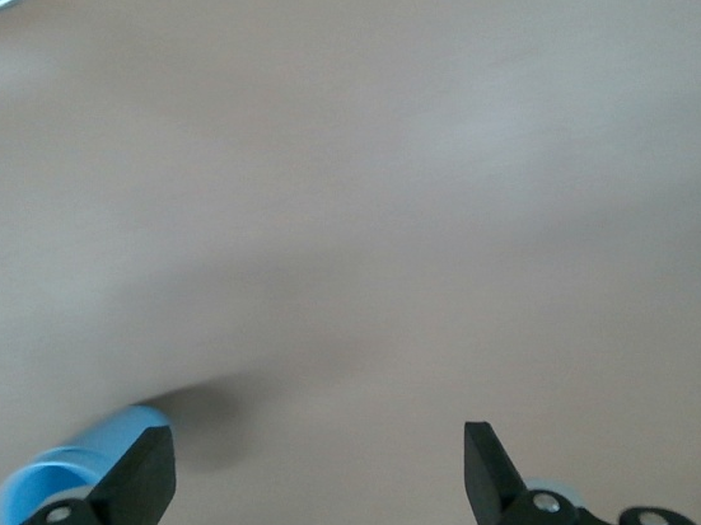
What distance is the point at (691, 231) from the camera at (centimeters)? About 42.9 cm.
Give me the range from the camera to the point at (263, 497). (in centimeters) About 47.6 cm.
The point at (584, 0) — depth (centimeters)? About 40.6 cm.
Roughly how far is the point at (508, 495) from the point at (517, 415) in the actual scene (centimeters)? About 37.4 cm.
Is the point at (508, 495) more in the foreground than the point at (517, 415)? Yes.
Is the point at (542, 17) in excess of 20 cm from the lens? Yes.
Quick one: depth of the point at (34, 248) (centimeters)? About 44.6 cm.
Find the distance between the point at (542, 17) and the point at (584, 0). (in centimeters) About 3.7 cm.
